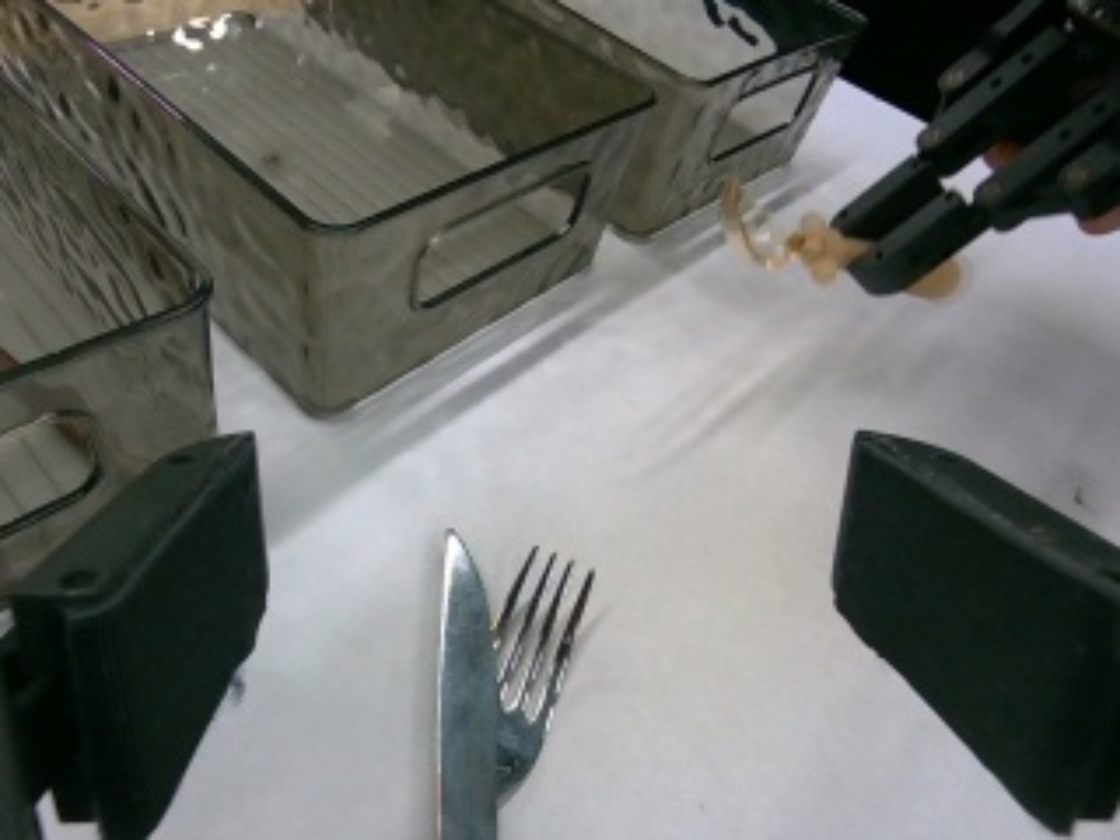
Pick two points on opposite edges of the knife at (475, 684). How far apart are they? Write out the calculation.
True size ≈ 1.4 cm
Edges: (439, 684), (495, 684)
Apparent size = 495 − 439 = 56 px
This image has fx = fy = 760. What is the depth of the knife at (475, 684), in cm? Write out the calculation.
Distance = focal length × true size ÷ apparent size = 760 × 1.4 ÷ 56 = 19.0 cm
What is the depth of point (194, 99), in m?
0.353
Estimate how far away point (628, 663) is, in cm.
21.3
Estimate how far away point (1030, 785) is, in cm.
7.0
